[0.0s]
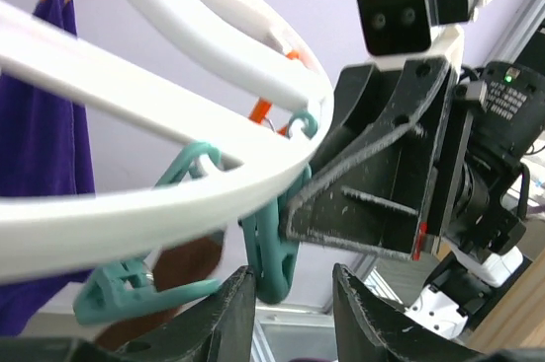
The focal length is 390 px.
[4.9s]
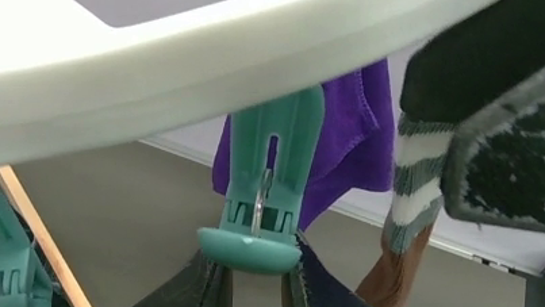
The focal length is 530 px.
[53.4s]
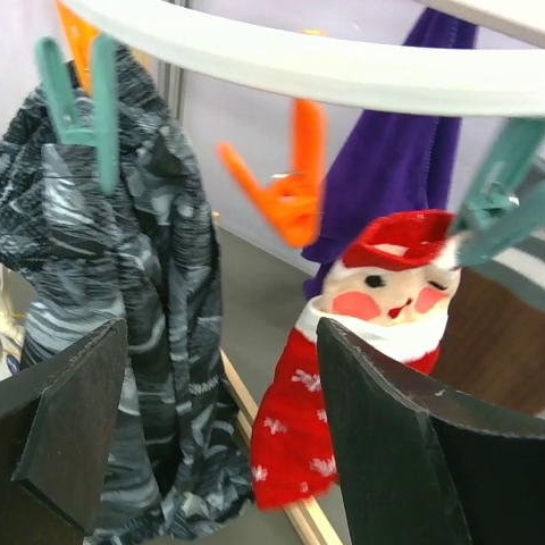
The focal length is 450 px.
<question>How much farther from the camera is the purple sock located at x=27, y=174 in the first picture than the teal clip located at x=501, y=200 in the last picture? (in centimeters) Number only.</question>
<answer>10.4</answer>
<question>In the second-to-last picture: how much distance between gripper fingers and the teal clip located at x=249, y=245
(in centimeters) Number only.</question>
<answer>4.5</answer>
